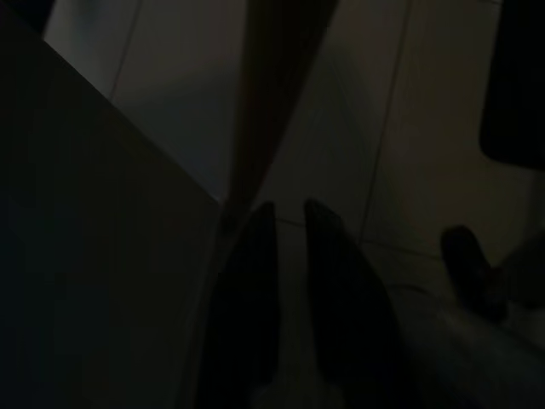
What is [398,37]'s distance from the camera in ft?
2.317

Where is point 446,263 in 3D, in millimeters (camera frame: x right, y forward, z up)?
(350, 686, -118)

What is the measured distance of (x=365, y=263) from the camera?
0.252ft

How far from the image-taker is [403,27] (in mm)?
711

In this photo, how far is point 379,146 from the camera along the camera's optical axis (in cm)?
67.3

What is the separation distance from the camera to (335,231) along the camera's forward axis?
3.33 inches

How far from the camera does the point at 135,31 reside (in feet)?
2.448

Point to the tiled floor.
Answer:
[400,128]

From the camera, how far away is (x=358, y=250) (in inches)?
3.14

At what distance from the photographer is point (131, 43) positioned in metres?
0.743
